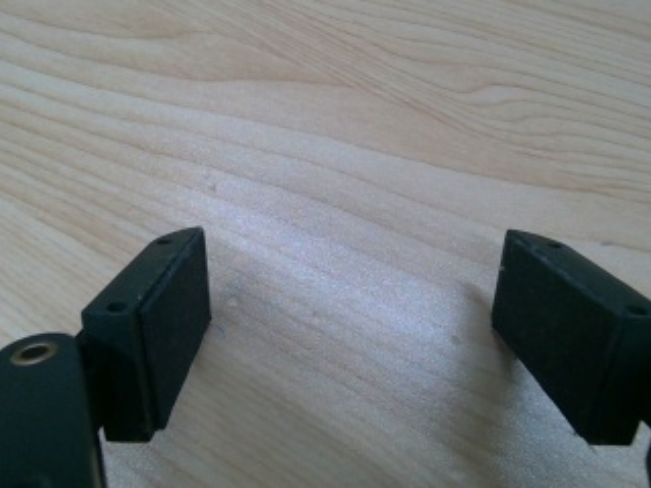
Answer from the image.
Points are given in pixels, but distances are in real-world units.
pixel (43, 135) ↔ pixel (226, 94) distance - 2.2 in
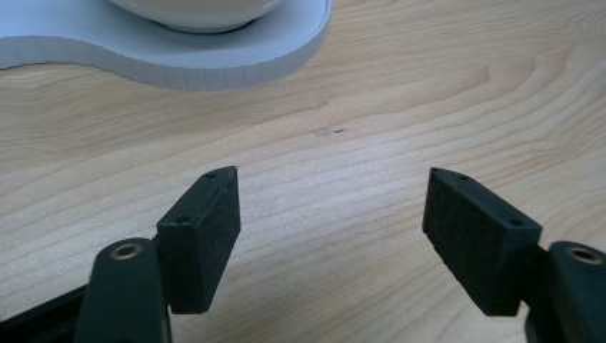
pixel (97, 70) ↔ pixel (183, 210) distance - 5.3 in
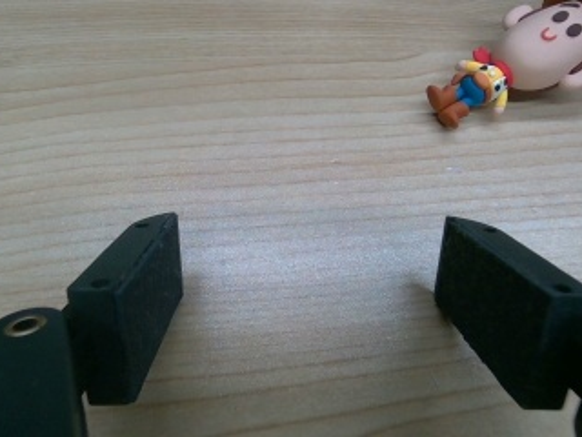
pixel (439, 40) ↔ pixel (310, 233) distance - 4.1 in
